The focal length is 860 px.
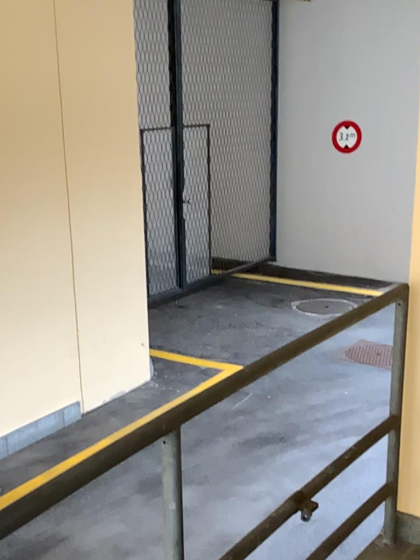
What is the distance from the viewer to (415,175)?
2.78 m

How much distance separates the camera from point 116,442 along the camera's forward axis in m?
1.65

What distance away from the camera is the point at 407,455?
2995 millimetres

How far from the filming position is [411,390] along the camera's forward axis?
2922mm
